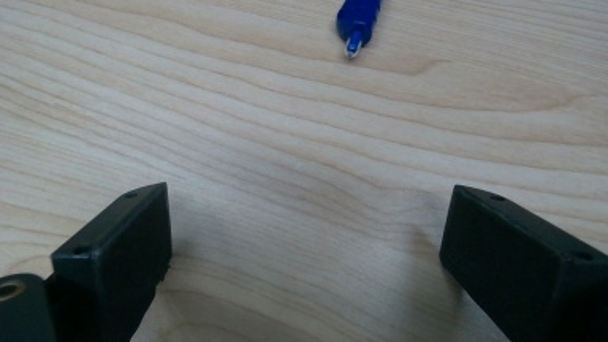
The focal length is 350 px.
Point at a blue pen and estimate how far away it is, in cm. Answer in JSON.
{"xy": [361, 18], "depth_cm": 13.6}
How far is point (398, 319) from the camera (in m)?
0.097
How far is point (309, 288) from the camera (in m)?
0.101
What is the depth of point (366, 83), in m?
0.133
